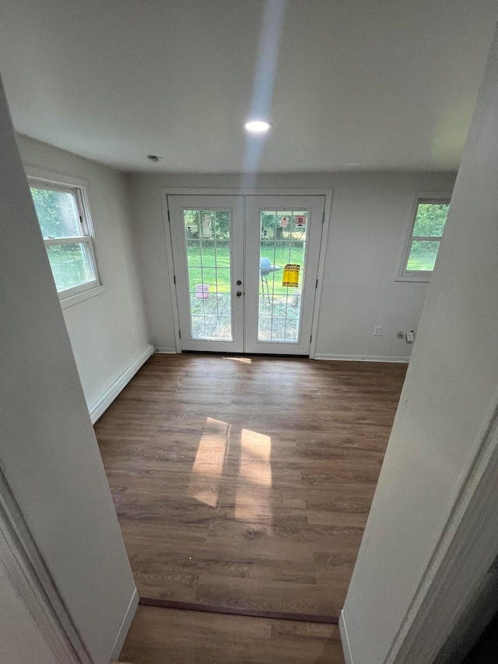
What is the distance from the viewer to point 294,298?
325cm

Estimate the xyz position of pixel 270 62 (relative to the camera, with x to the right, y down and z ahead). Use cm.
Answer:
(7, -87, 86)

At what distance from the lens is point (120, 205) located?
2812mm

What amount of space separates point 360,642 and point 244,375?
2.27 m

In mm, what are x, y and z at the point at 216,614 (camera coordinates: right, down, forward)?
(-148, 1298, 1218)

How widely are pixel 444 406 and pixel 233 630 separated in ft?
4.58

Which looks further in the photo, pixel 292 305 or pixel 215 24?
pixel 292 305

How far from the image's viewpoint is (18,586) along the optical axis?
630mm

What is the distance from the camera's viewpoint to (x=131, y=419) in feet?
7.92

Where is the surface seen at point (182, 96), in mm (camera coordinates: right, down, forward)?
(-271, -960, 1079)

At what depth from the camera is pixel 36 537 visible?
24.6 inches

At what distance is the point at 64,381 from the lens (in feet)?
2.31

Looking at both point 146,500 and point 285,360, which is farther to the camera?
point 285,360

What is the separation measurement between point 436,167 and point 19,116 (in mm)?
3080

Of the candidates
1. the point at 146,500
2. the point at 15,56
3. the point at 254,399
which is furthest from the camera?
the point at 254,399

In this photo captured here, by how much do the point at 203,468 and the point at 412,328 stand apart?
9.48 ft

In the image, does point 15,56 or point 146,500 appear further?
point 146,500

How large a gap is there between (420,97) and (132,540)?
255cm

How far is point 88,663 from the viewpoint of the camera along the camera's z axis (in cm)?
89

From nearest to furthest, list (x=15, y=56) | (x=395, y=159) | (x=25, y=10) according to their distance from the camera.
(x=25, y=10)
(x=15, y=56)
(x=395, y=159)

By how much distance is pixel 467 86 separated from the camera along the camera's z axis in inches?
37.8

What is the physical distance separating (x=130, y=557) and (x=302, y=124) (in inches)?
97.2

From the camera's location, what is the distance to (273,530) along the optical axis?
1568 mm
